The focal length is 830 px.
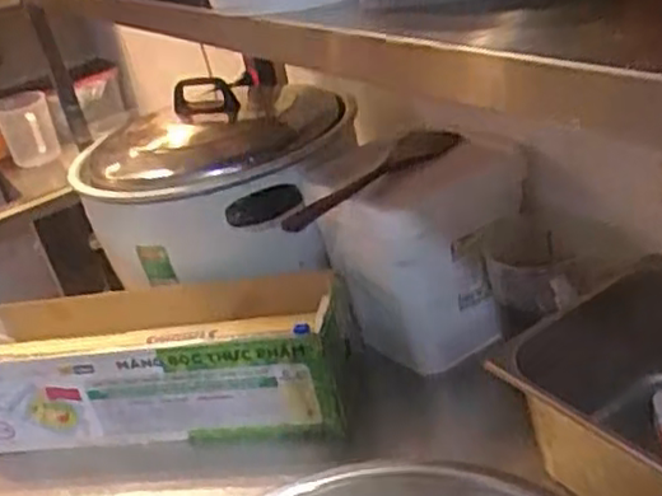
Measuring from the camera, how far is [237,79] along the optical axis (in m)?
1.545

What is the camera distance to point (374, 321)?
110.3 centimetres

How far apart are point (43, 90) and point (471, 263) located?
5.340 feet

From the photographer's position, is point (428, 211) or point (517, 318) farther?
point (428, 211)

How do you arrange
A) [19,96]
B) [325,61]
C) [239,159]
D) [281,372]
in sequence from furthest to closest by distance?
[19,96] > [239,159] > [281,372] > [325,61]

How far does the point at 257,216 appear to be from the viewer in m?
1.099

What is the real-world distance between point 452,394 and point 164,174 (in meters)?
0.487

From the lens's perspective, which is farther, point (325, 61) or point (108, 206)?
point (108, 206)

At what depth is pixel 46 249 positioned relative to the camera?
2.094 metres

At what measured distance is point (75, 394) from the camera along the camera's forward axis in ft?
3.373

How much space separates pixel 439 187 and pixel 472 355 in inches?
8.90

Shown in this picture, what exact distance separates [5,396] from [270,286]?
0.356 metres

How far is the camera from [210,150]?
115.1 cm

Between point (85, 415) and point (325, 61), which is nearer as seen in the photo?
point (325, 61)

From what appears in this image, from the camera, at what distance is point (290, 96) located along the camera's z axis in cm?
133.0

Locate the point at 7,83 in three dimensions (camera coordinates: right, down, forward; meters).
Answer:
(-0.919, -0.468, 2.386)

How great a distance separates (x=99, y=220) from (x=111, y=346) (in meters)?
0.243

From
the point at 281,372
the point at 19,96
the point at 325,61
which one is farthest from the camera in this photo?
the point at 19,96

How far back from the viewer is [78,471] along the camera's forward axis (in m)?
1.076

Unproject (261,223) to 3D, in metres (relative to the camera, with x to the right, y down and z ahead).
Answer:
(-0.091, -0.033, 1.089)

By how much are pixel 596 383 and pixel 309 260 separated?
39.5 cm

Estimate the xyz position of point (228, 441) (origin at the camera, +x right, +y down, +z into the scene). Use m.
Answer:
(-0.126, 0.239, 1.023)

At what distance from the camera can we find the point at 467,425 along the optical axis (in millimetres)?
1123
